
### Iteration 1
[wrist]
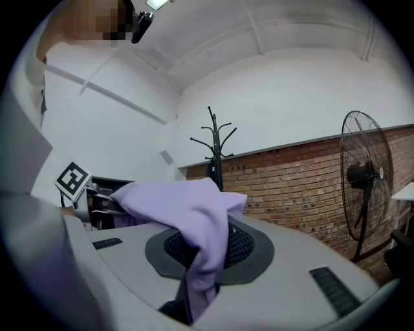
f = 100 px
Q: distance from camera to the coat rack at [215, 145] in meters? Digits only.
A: 0.73

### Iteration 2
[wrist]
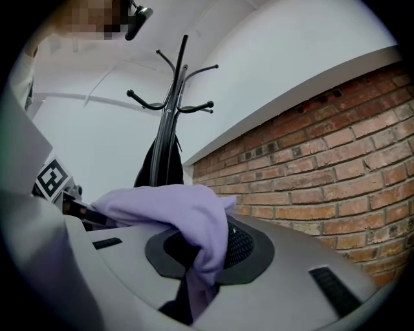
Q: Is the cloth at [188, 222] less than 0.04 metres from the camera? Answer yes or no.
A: No
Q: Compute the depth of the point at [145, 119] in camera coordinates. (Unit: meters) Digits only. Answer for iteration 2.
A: 1.05
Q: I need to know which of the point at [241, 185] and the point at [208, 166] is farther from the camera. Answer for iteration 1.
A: point at [241, 185]
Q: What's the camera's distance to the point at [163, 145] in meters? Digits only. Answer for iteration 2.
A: 0.23
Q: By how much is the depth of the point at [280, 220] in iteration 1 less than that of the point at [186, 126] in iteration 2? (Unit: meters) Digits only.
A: 0.36
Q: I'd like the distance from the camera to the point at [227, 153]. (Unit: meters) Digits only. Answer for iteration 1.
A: 1.00
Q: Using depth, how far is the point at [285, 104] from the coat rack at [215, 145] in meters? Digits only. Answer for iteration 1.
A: 0.85
